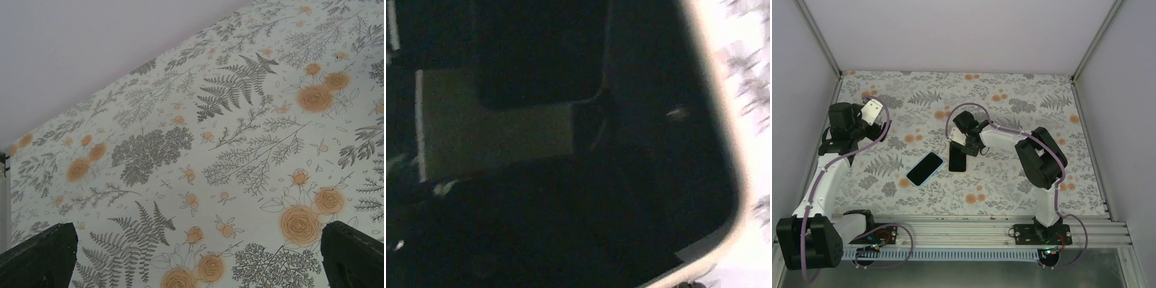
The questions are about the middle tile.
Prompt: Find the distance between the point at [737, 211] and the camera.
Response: I'd estimate 9.2 centimeters.

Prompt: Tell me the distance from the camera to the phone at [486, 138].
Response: Around 7.8 centimeters.

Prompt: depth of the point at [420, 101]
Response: About 7.6 centimeters.

